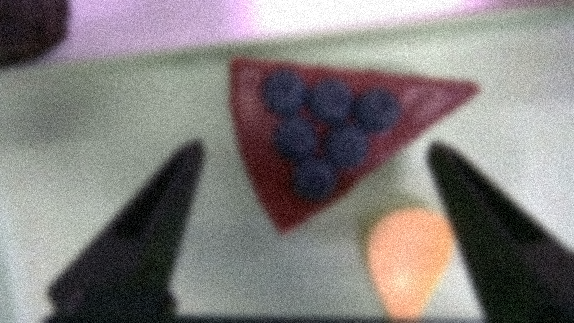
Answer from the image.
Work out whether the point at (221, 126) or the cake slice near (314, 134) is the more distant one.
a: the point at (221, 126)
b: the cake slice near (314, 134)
a
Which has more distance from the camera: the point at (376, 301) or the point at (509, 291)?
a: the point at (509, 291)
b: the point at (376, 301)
b
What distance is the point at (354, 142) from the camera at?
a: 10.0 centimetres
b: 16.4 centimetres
a
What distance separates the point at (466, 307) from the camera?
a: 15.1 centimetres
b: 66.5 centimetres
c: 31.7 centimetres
a
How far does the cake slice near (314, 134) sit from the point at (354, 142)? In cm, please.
1.4 centimetres.
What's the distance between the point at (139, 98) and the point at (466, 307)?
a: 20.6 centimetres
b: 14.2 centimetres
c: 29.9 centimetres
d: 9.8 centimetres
a
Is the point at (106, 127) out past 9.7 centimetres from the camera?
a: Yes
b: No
a
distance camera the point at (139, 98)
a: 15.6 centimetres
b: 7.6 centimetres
a
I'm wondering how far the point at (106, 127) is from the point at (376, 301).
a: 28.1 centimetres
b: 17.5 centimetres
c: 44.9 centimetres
b
